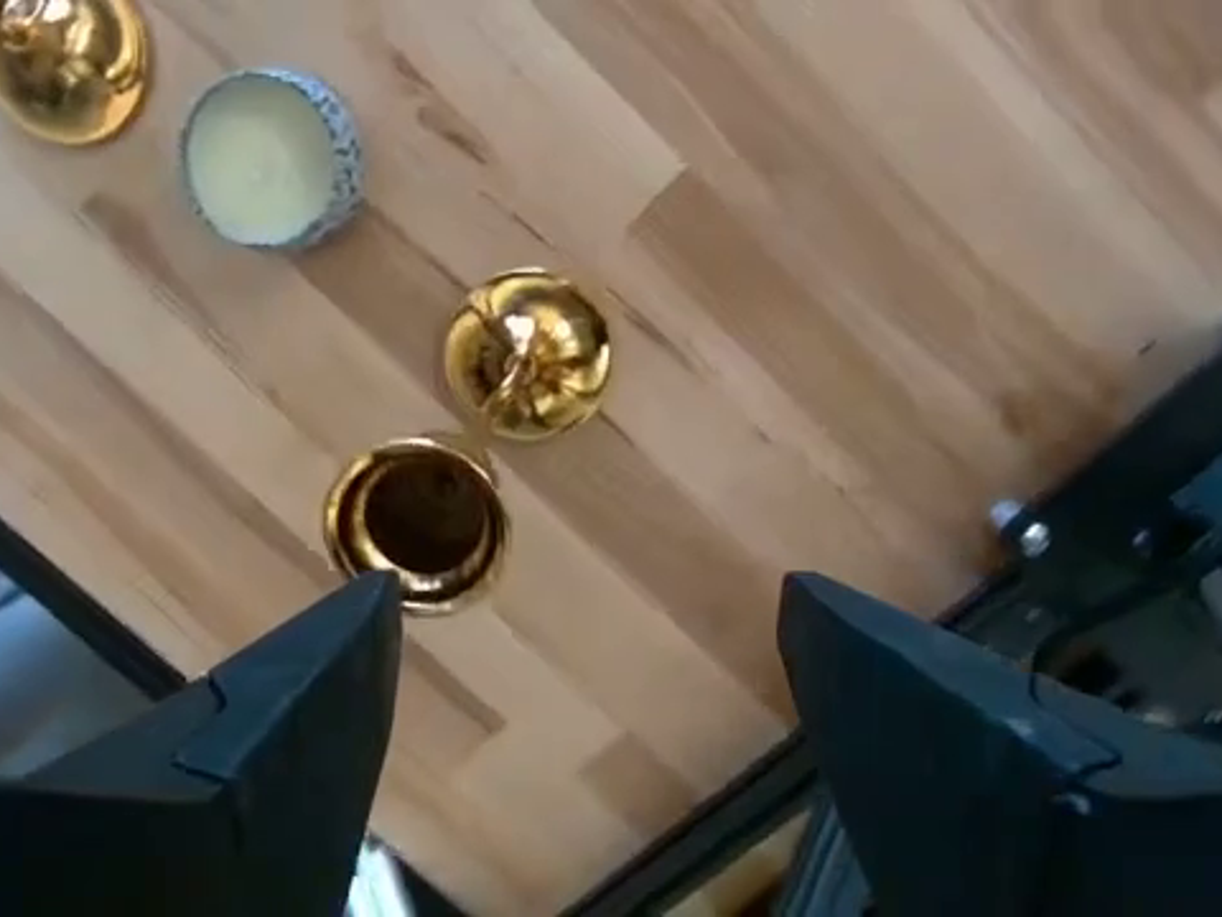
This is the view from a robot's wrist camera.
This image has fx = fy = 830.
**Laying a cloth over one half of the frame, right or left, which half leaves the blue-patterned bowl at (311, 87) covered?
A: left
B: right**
A: left

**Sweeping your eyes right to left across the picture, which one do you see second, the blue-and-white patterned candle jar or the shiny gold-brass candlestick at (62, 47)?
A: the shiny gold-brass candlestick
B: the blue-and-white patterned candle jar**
A: the shiny gold-brass candlestick

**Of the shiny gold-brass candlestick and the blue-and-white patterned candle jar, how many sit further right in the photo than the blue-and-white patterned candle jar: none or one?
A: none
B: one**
A: none

